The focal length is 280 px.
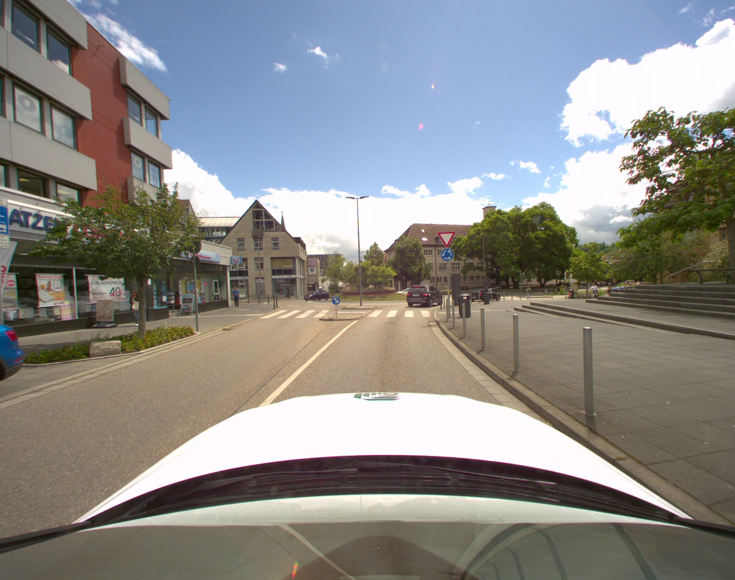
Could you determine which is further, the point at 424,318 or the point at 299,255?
the point at 299,255

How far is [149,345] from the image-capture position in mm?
7871

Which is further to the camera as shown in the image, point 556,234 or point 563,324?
point 556,234

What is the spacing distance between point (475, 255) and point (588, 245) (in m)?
26.9

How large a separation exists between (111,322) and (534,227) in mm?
57345

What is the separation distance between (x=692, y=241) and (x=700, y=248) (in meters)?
0.77

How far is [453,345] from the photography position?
7183 mm

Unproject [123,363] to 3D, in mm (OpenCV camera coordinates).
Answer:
(-5780, 1726, 6376)

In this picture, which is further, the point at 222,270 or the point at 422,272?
the point at 422,272

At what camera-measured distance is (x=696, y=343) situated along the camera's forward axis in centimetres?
538

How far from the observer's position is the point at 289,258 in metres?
48.1

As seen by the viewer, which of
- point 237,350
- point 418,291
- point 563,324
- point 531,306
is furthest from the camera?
point 418,291

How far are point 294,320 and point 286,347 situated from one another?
20.6ft

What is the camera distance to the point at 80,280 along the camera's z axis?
1343cm

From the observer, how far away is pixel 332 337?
8.72 meters

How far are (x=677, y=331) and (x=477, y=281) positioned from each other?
67.7 metres

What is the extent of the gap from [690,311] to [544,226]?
159 feet

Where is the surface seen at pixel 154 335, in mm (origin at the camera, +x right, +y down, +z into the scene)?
(-7081, 1523, 8930)

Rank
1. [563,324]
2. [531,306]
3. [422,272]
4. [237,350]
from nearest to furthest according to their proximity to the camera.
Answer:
[237,350] → [563,324] → [531,306] → [422,272]

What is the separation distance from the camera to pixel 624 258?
84.7 feet

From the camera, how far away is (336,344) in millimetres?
7563

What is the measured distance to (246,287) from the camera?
4821 cm

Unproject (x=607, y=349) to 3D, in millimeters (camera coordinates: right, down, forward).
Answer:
(4655, 1196, 5445)
